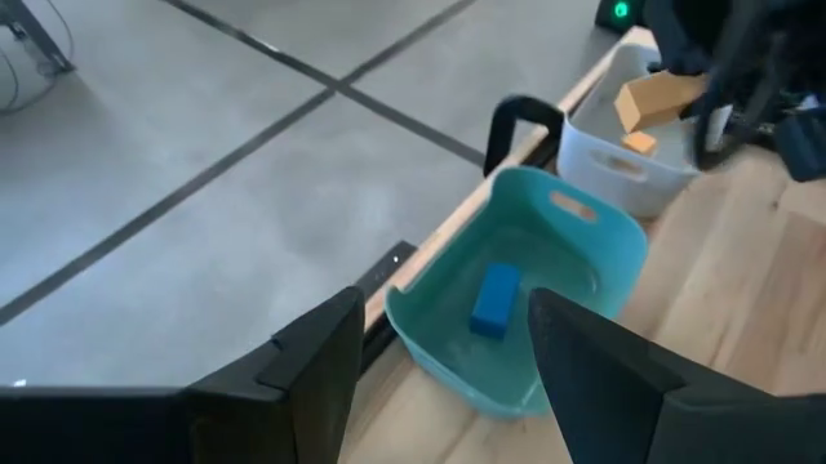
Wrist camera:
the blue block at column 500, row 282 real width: 3.0 centimeters
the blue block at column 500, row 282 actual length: 6.6 centimeters
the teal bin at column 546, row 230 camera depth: 41.6 centimeters
